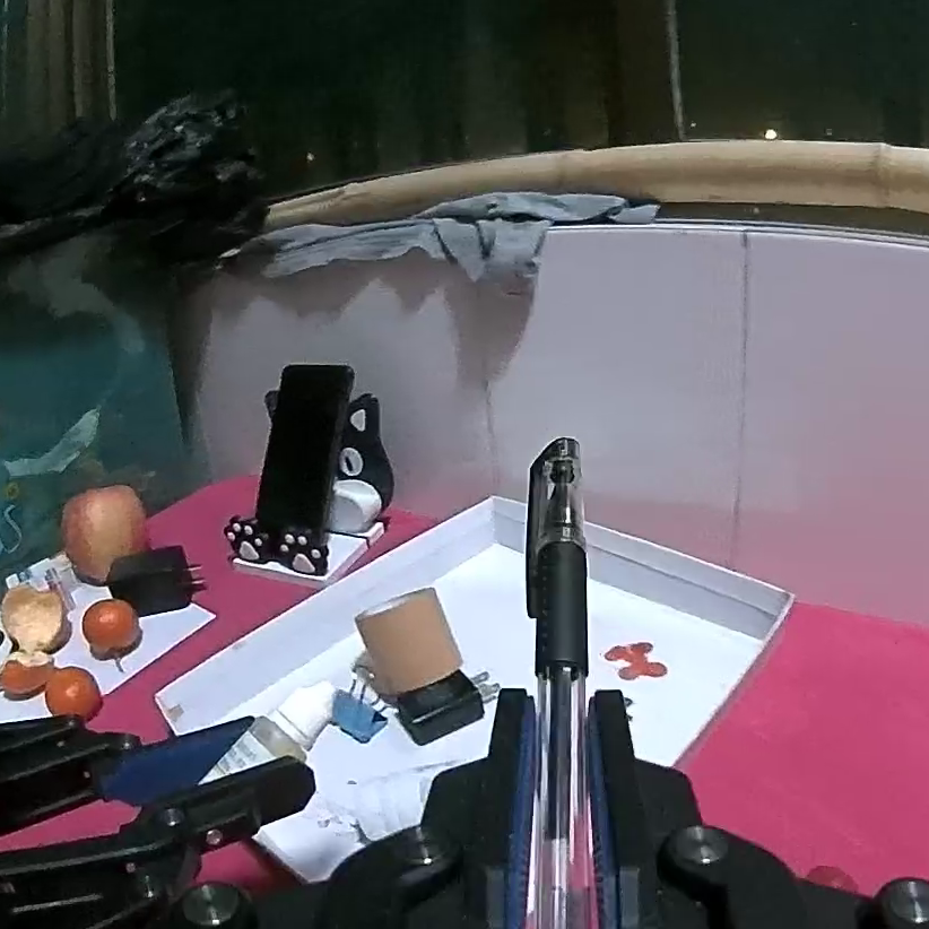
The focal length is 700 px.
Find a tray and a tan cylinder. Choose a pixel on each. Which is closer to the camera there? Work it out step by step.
Tray: pixel (706, 622), depth ≈ 45.6 cm
Tan cylinder: pixel (410, 648), depth ≈ 37.9 cm
Compare the depths: 37.9 < 45.6
Closer: tan cylinder
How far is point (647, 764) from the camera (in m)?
0.100
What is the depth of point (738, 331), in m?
0.416
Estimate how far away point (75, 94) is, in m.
0.748
